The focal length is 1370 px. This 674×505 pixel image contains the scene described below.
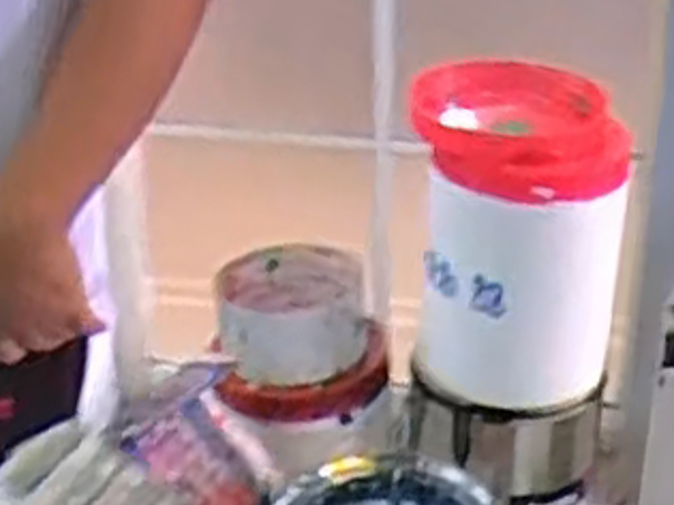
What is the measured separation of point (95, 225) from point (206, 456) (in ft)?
5.399

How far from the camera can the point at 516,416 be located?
733mm

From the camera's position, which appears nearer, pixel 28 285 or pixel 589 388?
pixel 589 388

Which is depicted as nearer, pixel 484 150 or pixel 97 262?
pixel 484 150

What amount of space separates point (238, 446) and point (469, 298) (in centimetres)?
14.0

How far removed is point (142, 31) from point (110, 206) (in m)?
1.180

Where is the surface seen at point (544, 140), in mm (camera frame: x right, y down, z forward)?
(101, -55, 660)

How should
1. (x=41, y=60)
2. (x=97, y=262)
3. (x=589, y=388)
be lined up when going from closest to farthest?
1. (x=589, y=388)
2. (x=41, y=60)
3. (x=97, y=262)

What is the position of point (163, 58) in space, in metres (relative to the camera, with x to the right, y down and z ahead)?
(-0.145, -0.163, 1.163)

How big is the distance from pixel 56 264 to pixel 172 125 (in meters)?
1.176

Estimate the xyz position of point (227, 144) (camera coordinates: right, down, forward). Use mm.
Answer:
(-173, -173, 2205)

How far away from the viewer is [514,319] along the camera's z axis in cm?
70.2

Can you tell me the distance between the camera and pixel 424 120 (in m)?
0.671

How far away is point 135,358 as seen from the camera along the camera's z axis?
2.450 metres

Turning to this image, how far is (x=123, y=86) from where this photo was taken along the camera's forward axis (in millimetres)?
1177

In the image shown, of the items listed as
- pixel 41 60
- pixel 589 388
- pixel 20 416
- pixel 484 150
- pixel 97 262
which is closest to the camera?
pixel 484 150

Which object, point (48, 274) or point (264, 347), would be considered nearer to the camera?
point (264, 347)

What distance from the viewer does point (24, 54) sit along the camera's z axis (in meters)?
1.055

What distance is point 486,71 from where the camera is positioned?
739mm

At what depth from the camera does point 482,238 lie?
675 mm

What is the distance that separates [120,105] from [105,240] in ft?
3.826

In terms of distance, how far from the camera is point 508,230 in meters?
0.666

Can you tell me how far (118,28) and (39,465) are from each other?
89.1 cm
